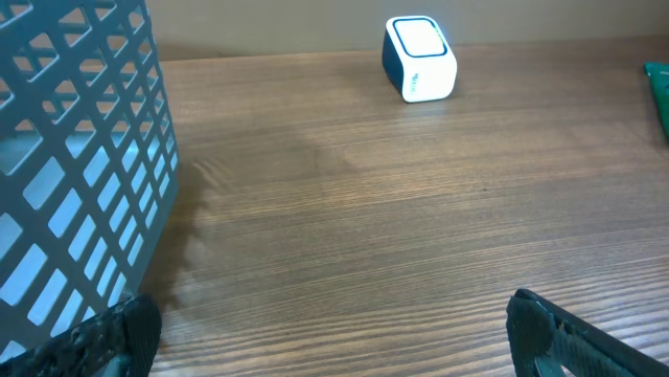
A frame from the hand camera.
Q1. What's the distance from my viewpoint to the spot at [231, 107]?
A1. The camera is 49.7 cm from the spot at [231, 107].

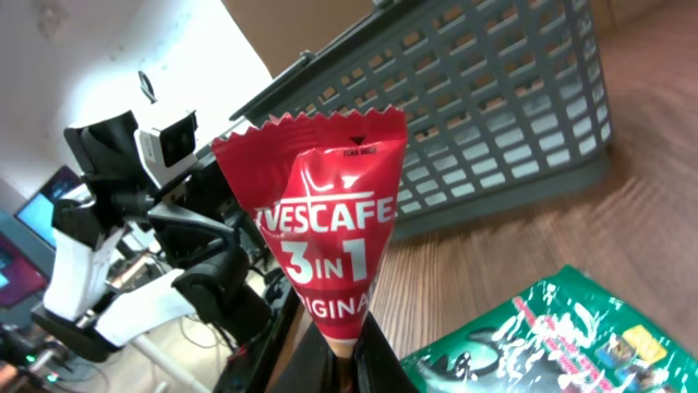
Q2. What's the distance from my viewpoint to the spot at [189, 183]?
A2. The camera is 34.7 cm from the spot at [189, 183].

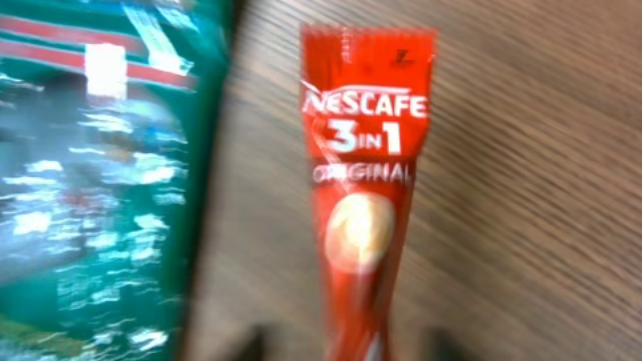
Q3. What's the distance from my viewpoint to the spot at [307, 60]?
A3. The camera is 10.3 cm from the spot at [307, 60].

